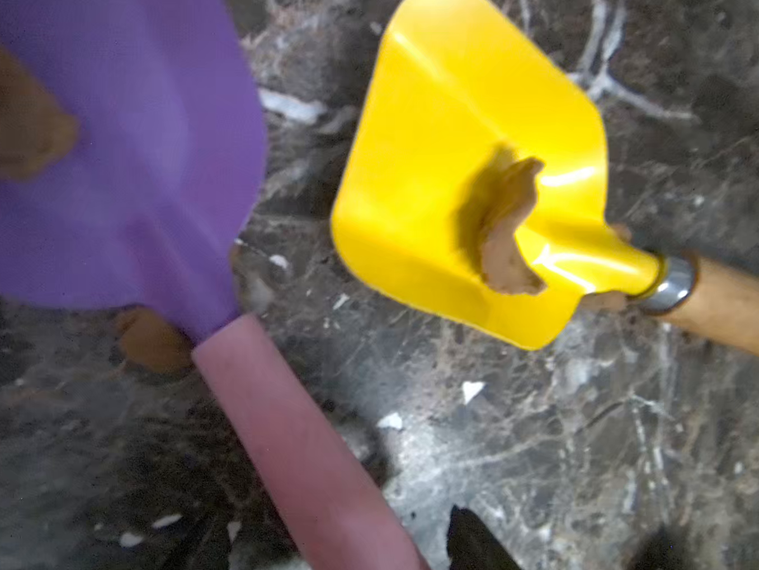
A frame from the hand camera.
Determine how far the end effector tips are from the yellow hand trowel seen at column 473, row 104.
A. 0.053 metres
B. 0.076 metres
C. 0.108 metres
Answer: C. 0.108 metres
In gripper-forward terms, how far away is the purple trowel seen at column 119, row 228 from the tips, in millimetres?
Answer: 26 millimetres
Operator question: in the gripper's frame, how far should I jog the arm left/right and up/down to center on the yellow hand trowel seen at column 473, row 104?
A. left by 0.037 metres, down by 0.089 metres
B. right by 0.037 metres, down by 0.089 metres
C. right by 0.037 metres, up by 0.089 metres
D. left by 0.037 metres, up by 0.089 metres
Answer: C. right by 0.037 metres, up by 0.089 metres
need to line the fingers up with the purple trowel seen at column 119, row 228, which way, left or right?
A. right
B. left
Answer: B. left
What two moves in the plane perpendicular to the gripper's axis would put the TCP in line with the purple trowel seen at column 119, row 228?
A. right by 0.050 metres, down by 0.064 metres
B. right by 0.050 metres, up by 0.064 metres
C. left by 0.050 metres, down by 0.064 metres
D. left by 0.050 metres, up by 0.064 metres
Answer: D. left by 0.050 metres, up by 0.064 metres
